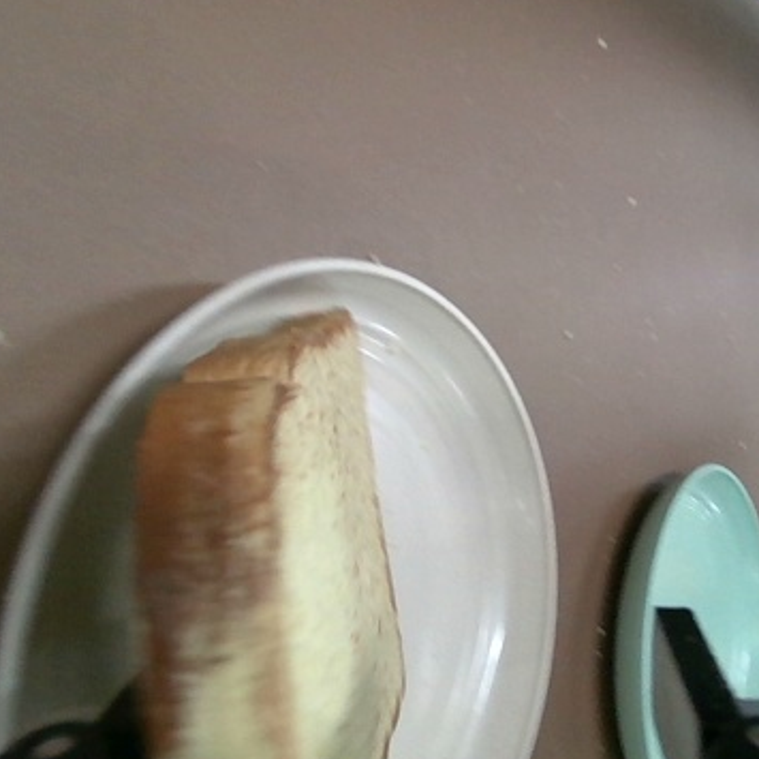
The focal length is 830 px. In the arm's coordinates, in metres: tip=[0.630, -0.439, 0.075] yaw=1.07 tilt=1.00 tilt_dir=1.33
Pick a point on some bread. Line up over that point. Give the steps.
Bread: pixel (270, 685)
Spot straight below the gripper: (389, 626)
Error right in the image ≈ -0.058 m
Error up in the image ≈ 0.007 m (measured parallel to the ground, though from here the point appears below the landing spot)
Image right, in the arm's axes = (cos(yaw), sin(yaw)) = (cos(1.07), sin(1.07)) = (0.480, 0.877)
Image up, in the arm's axes = (-sin(yaw), cos(yaw)) = (-0.877, 0.480)
Move = error right × image right + error up × image up = -0.058 × (0.480, 0.877) + 0.007 × (-0.877, 0.480) = (-0.034, -0.048) m
Target = tip + move = (0.630, -0.439) + (-0.034, -0.048) = (0.596, -0.487) m
Length of the move = √((-0.034)² + (-0.048)²) = 0.059 m
Lined up already (within 0.02 m)? 0.059 ≥ 0.02, so no
